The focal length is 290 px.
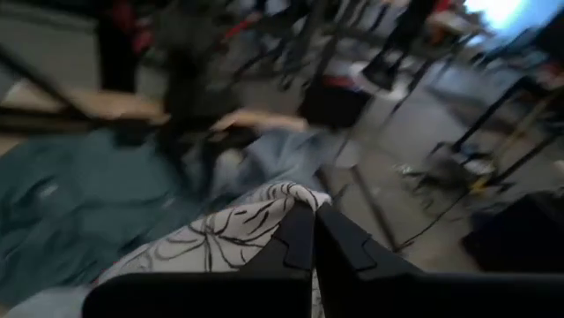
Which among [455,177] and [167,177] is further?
[455,177]

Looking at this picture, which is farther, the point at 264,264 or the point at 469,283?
the point at 264,264

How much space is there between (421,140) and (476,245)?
1.13 m

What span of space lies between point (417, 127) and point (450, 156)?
473 mm

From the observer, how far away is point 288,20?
8.073 ft

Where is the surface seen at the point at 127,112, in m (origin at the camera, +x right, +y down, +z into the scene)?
(-0.390, -0.119, 0.707)

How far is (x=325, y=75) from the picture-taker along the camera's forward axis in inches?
82.04

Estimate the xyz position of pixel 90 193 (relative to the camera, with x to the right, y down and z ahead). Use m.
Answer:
(-0.321, 0.055, 0.469)

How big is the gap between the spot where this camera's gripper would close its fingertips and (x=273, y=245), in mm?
42

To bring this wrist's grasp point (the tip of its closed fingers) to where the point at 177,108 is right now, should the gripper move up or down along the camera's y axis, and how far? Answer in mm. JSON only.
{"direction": "up", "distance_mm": 90}

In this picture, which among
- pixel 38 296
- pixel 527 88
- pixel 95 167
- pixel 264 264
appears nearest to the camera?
pixel 264 264

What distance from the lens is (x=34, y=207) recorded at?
1.417 ft

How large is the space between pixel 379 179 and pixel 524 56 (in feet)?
4.43

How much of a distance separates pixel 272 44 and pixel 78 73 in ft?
5.16

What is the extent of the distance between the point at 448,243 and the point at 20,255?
212.0 cm

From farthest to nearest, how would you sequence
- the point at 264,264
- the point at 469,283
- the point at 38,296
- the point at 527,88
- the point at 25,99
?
the point at 527,88, the point at 25,99, the point at 38,296, the point at 264,264, the point at 469,283

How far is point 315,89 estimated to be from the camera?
2058mm

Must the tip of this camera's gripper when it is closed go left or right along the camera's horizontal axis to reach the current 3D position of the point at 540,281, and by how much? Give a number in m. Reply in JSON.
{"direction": "right", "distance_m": 0.021}

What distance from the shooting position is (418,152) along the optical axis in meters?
2.54

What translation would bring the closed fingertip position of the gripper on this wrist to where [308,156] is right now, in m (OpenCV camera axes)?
(0.054, -0.029, 0.636)

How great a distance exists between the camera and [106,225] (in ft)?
1.48

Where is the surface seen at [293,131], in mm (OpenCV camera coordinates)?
(26, -78, 756)

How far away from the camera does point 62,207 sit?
1.424 feet

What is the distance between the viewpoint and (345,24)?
2.23m

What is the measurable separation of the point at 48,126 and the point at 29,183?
0.20m

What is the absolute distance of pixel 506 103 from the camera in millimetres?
2270
